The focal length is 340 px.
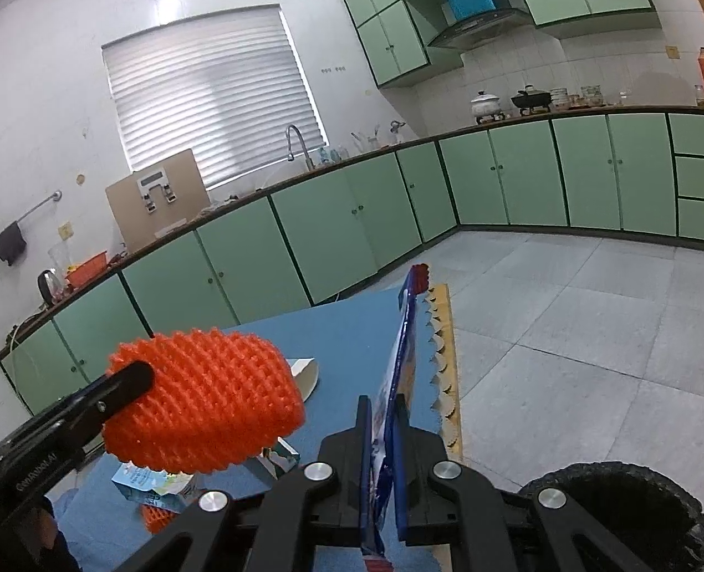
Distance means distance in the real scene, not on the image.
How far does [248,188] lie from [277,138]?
1.653ft

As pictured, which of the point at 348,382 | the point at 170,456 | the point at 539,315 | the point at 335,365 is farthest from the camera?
the point at 539,315

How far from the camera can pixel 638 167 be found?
1262 millimetres

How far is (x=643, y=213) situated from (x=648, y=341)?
1.007m

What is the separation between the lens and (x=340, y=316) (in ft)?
1.906

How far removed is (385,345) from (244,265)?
144.6cm

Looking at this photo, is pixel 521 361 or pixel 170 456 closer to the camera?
pixel 170 456

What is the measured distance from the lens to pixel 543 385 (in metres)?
0.889

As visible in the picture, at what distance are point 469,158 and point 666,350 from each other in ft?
6.114

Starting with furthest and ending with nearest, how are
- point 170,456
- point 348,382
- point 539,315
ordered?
point 539,315 → point 348,382 → point 170,456

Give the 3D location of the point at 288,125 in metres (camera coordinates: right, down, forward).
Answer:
(-0.487, -1.199, 2.316)

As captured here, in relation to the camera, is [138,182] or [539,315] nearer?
[539,315]

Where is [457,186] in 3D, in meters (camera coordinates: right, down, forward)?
(0.784, -0.771, 2.437)

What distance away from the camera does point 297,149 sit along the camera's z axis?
2.351 metres

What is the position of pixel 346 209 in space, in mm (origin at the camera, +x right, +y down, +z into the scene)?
(-39, -464, 2026)

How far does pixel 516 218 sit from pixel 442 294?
193.1 cm

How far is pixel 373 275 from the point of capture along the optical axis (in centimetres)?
219.1

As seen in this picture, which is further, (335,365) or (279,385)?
(335,365)

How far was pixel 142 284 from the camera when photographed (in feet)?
4.761

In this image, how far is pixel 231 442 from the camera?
0.525 ft

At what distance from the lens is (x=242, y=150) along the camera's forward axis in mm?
2162

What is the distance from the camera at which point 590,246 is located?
5.210 ft

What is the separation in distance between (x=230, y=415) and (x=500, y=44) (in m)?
2.927
